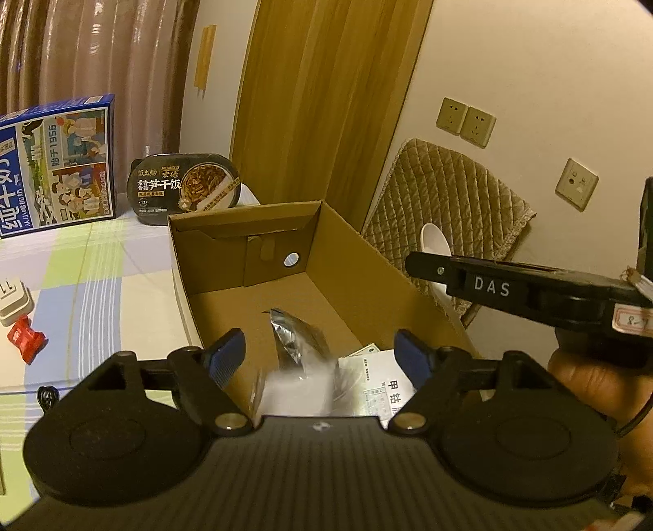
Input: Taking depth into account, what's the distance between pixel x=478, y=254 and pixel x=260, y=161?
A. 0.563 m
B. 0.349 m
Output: A
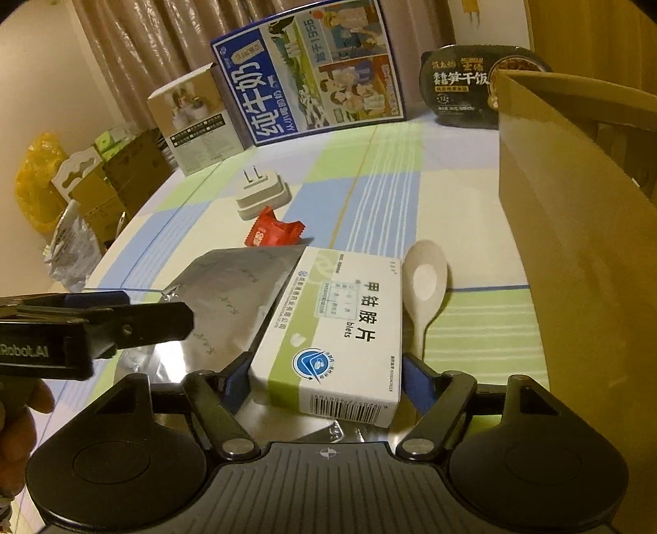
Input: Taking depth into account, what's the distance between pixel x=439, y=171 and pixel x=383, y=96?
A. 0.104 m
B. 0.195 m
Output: B
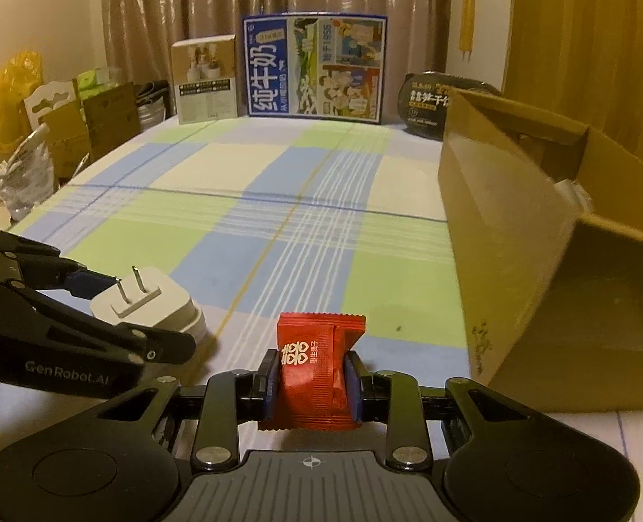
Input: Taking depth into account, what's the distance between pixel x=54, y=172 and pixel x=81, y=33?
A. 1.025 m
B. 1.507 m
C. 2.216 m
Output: A
